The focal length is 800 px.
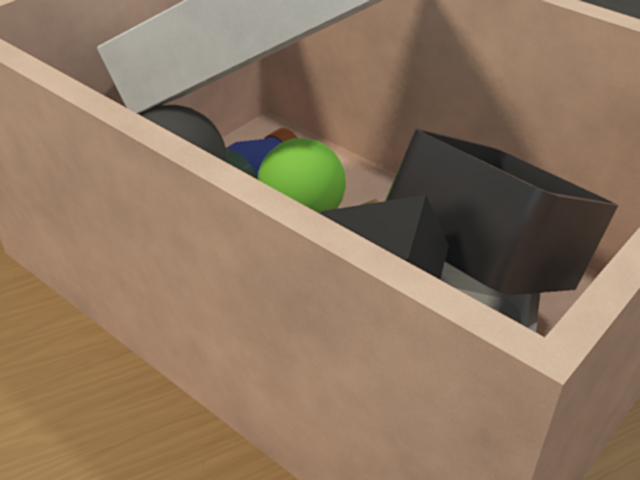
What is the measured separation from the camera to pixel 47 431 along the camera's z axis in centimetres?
43.5

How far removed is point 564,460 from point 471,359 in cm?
9.1

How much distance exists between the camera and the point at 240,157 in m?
0.549

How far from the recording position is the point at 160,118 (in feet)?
1.523

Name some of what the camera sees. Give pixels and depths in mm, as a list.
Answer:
- bin (504, 214): 368 mm

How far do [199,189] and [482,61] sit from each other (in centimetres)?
25.0

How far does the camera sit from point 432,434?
31.0 centimetres

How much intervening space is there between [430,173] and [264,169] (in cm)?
13.7

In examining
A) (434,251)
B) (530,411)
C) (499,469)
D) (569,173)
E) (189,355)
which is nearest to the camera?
(530,411)

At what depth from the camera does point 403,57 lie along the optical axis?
1.800ft

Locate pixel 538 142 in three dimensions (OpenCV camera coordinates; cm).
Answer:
(14.0, -6.2, 51.0)

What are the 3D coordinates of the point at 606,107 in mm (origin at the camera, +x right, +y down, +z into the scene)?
(168, -78, 466)

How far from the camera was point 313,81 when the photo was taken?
621 mm

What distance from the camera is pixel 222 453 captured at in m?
0.426

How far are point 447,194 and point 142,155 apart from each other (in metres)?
0.146

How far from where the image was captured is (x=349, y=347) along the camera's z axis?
0.318 meters

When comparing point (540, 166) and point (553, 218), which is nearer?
point (553, 218)

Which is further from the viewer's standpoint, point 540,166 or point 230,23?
point 540,166
